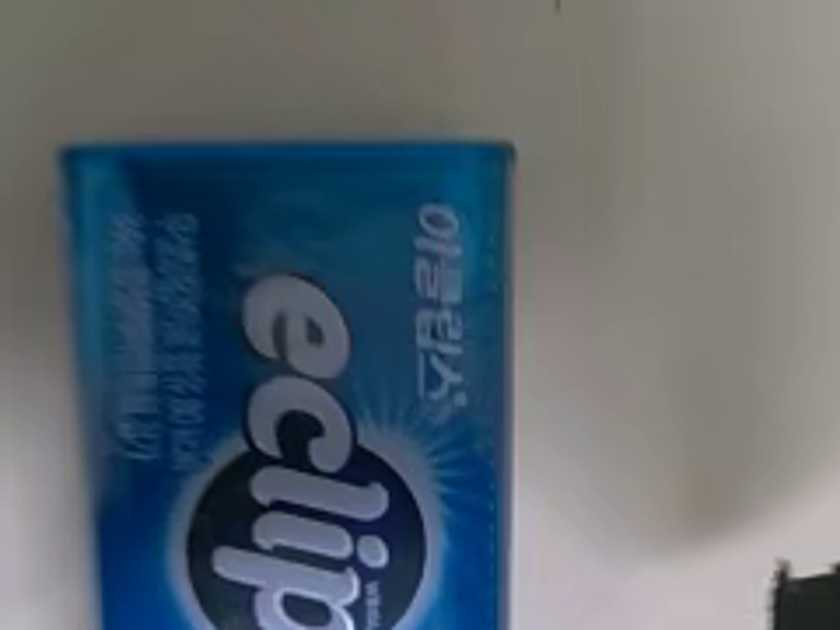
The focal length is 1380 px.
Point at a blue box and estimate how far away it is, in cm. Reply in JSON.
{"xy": [285, 309], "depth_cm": 11.4}
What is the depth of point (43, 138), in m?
0.130
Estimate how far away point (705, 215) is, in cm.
14.2
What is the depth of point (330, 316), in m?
0.115
